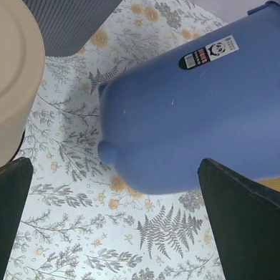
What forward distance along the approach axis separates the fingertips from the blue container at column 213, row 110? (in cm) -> approx. 13.5cm
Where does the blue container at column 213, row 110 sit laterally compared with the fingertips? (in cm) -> right: 10.8cm
